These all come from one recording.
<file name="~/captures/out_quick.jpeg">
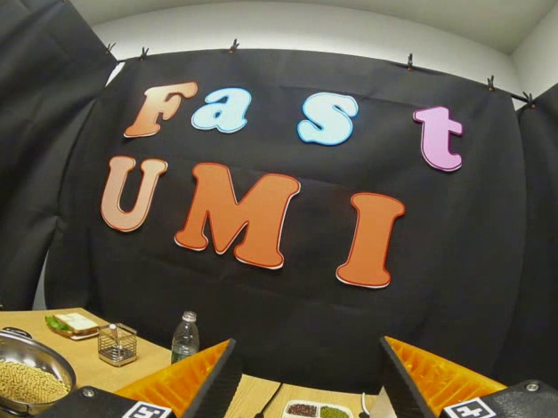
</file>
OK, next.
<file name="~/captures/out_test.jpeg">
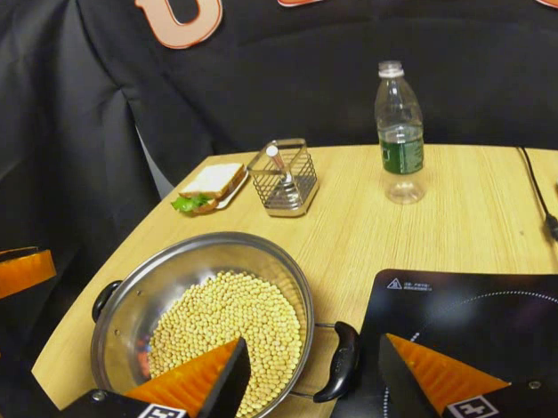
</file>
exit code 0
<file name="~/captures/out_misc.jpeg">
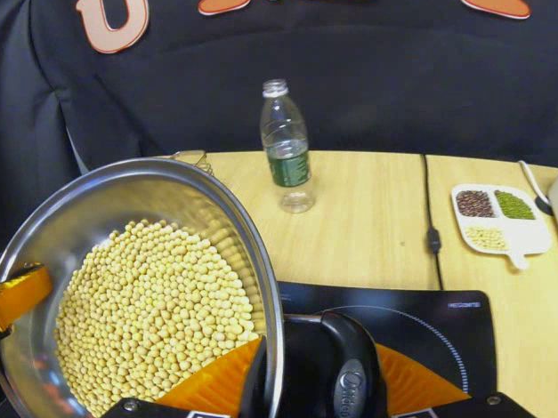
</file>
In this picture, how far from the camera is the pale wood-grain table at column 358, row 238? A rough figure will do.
The depth is 404 millimeters.
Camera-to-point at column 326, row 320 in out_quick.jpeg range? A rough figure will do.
That's 742 millimeters.
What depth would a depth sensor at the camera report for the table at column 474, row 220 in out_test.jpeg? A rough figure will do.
Its depth is about 335 millimeters.
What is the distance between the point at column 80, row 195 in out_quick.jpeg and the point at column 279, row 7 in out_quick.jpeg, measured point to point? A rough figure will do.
2796 millimeters
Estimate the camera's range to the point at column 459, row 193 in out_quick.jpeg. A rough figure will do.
It's roughly 771 millimeters from the lens.
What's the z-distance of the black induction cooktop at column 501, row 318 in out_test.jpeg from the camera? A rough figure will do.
Maybe 187 millimeters.
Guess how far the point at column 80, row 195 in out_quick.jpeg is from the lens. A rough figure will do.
Somewhere near 975 millimeters.
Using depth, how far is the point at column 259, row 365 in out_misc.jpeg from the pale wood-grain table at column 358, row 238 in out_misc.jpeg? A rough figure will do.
~328 millimeters
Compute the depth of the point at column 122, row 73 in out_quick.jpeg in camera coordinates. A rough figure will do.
I'd say 1208 millimeters.
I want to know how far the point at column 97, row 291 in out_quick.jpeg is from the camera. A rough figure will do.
I'd say 884 millimeters.
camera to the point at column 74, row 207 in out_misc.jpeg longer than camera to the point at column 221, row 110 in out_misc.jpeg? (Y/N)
N
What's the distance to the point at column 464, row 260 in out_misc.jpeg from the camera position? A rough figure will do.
The point at column 464, row 260 in out_misc.jpeg sits about 315 millimeters away.
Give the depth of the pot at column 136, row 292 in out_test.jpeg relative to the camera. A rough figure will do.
I'd say 337 millimeters.
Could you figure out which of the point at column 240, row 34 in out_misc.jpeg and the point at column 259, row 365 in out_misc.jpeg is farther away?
It's the point at column 240, row 34 in out_misc.jpeg.
